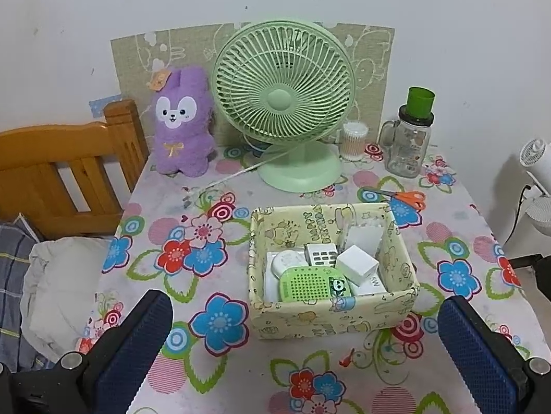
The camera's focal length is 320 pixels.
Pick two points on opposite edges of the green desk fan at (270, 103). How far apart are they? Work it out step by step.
Actual span ~ 21.2 cm
Opposite edges: (213, 95), (346, 114)
Span in pixels = sqrt((346 - 213)**2 + (114 - 95)**2) = 134 px
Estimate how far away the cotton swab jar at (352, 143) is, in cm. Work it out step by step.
Actual span ~ 8.8 cm
Opposite edges: (350, 160), (356, 121)
Span in pixels = sqrt((356 - 350)**2 + (160 - 121)**2) = 39 px
Depth = focal length * actual span / span in pixels = 320 * 8.8 / 39 = 72.2 cm
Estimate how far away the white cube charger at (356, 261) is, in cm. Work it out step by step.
Actual span ~ 4.3 cm
Opposite edges: (345, 275), (366, 252)
Span in pixels = sqrt((366 - 345)**2 + (275 - 252)**2) = 31 px
Depth = focal length * actual span / span in pixels = 320 * 4.3 / 31 = 44.4 cm
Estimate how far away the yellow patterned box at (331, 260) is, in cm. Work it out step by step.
Actual span ~ 17.6 cm
Opposite edges: (328, 204), (335, 333)
Span in pixels = sqrt((335 - 328)**2 + (333 - 204)**2) = 129 px
Depth = focal length * actual span / span in pixels = 320 * 17.6 / 129 = 43.7 cm
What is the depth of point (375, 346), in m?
0.392
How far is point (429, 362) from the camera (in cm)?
36.9
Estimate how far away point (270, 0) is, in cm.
52.9
